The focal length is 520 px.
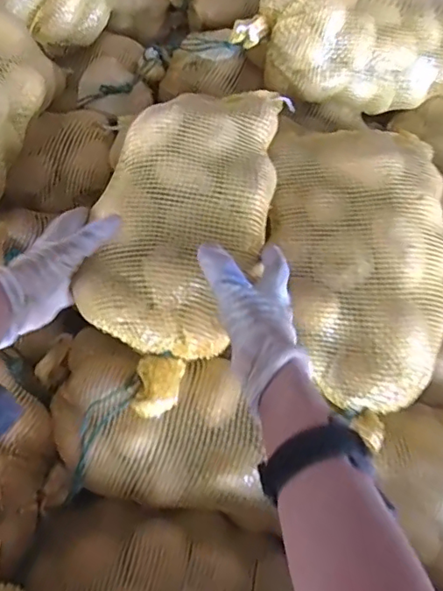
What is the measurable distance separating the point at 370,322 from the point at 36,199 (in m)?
0.44

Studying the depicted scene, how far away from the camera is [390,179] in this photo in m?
0.57

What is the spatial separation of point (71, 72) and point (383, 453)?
0.63 metres

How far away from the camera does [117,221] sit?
19.03 inches

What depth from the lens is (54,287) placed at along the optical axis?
1.472ft

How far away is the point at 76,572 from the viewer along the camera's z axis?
0.55 m

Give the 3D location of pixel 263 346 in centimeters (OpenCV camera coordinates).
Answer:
(2.9, 3.6, 38.9)

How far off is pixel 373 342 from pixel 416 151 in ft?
0.79

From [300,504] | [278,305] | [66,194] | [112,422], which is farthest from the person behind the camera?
[66,194]

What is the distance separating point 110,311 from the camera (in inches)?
19.46

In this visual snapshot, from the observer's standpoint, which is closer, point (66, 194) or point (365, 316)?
point (365, 316)

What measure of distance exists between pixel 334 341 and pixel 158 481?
223 mm

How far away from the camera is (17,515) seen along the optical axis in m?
0.56

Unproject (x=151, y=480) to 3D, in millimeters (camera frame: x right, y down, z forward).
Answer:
(-70, 178, 528)

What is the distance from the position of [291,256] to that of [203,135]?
162mm

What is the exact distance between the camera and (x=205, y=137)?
54.7 centimetres

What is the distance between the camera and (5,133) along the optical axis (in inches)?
21.42

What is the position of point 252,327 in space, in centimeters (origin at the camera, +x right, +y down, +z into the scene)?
(2.2, 2.3, 39.8)

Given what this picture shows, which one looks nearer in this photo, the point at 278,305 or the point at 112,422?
the point at 278,305

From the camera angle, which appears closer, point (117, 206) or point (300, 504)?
point (300, 504)

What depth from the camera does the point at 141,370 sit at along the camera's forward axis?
1.684 ft

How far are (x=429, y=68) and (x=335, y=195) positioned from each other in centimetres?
29.1

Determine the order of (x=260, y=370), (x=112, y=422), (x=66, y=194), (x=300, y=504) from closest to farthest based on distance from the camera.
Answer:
(x=300, y=504)
(x=260, y=370)
(x=112, y=422)
(x=66, y=194)
